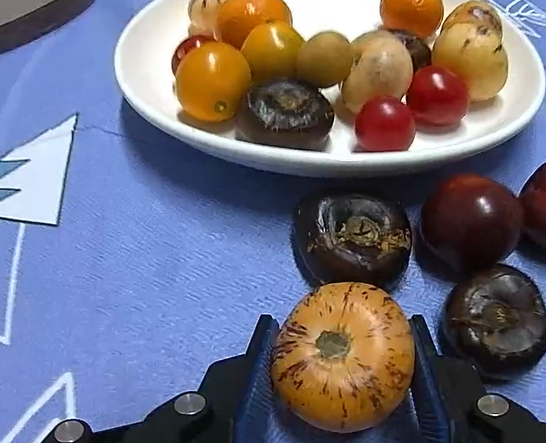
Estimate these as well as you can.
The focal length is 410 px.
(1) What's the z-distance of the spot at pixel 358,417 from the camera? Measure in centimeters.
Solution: Depth: 9.2 centimeters.
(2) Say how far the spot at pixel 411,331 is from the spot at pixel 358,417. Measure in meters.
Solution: They're about 0.028 meters apart.
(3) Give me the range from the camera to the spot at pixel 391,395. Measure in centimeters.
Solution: Depth: 9.3 centimeters.
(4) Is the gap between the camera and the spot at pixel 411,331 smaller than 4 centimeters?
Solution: no
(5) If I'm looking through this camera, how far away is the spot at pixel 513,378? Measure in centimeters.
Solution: Somewhere near 11.5 centimeters.
